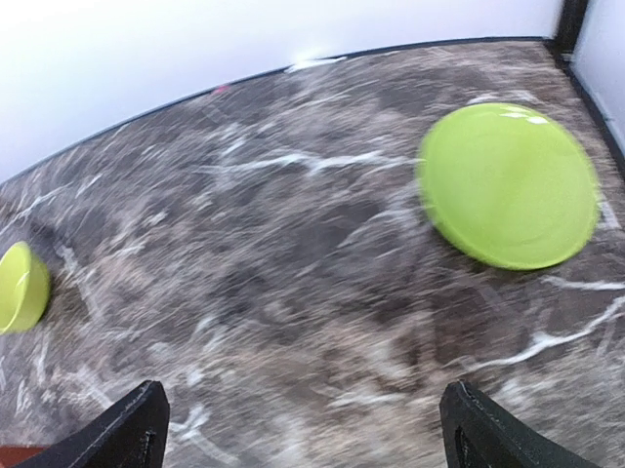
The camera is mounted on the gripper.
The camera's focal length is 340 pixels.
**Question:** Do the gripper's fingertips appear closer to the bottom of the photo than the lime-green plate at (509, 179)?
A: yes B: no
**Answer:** A

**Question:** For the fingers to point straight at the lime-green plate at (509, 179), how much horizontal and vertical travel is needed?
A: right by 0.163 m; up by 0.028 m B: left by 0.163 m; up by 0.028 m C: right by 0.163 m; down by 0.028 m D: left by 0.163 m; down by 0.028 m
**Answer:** A

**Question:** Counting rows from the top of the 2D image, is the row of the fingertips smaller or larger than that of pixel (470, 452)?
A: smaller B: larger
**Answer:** A

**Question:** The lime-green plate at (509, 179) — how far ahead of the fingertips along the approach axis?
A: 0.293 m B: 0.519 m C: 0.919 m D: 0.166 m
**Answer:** D

